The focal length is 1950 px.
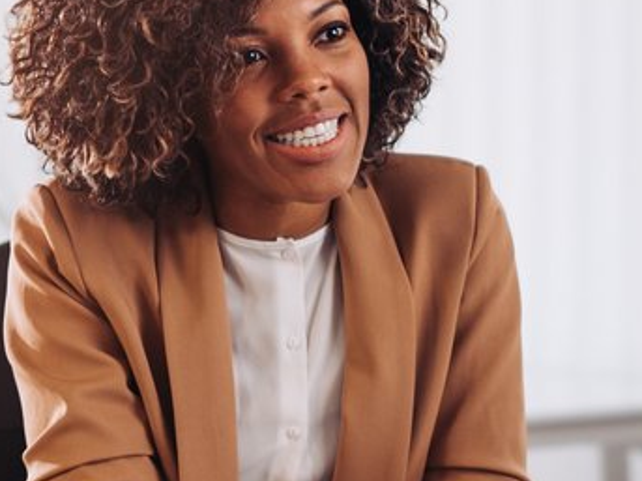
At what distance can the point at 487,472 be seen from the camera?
1.71 meters

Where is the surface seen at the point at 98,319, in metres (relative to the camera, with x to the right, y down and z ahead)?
(-0.18, 0.07, 1.64)

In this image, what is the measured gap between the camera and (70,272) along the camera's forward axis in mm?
1644

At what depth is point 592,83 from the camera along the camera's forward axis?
397 cm

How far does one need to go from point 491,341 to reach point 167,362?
0.96ft

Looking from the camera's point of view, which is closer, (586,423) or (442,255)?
(442,255)

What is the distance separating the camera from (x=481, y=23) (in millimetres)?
4210

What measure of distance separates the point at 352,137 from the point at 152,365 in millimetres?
261

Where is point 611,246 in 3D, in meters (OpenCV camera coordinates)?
(0.60, 0.01, 4.00)

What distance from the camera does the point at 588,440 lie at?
3.52m

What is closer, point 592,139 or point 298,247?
point 298,247

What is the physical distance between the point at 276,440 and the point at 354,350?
105 mm

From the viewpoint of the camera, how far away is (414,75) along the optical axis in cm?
185

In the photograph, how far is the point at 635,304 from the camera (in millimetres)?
3971

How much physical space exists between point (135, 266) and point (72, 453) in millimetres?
176

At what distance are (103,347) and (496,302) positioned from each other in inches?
13.9

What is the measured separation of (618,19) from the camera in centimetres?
390

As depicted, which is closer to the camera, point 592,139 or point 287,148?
point 287,148

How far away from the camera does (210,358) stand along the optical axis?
5.38 ft

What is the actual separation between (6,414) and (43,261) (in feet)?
0.86

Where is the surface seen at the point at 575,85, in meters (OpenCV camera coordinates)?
(0.53, -0.32, 4.01)
